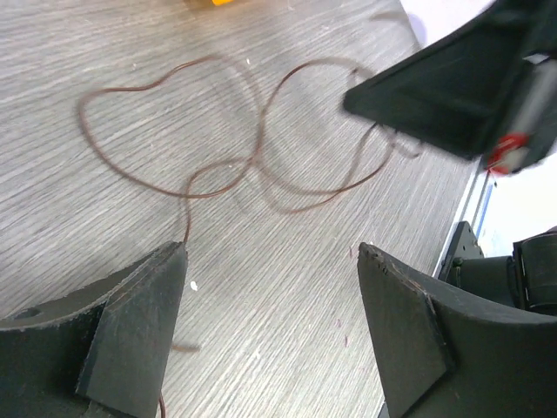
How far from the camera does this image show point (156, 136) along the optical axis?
197 millimetres

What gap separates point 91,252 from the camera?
0.16 metres

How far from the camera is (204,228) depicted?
0.675 feet

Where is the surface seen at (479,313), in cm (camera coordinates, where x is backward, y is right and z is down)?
(-7.2, 4.3, 2.2)

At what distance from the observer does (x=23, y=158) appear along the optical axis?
0.15 m

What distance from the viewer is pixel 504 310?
7.7 cm

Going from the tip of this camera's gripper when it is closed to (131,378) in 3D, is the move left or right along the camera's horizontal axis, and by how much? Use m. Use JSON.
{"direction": "left", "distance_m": 0.037}

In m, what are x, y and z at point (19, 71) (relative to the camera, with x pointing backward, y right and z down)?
(-0.158, -0.121, -0.065)

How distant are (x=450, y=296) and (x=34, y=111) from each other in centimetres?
18.7

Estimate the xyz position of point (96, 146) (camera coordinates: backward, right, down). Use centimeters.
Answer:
(-17.4, -9.4, -3.3)

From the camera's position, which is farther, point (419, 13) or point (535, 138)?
point (419, 13)

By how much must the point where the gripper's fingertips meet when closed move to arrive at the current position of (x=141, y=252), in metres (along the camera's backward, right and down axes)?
(-0.029, -0.069, 0.004)

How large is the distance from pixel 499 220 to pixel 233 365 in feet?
1.87

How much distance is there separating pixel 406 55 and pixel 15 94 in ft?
1.54

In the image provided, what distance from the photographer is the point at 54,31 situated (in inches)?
6.75

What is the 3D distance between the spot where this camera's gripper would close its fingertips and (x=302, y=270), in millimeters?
109

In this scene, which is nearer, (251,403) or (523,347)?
(523,347)

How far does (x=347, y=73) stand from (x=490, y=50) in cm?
21.7

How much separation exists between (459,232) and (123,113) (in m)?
0.43

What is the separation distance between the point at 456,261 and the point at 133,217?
14.76 inches

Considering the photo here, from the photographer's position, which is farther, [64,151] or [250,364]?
[250,364]

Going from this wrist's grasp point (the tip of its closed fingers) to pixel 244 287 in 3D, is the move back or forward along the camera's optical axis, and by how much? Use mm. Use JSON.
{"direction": "forward", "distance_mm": 67}

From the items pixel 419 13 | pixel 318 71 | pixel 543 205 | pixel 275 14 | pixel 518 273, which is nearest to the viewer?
pixel 275 14

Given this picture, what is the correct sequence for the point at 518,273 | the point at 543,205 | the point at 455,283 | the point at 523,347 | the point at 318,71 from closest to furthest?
the point at 523,347 < the point at 318,71 < the point at 518,273 < the point at 455,283 < the point at 543,205

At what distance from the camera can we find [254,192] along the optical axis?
0.781 feet

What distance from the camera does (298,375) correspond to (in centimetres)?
23.1

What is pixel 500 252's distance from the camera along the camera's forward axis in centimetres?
55.9
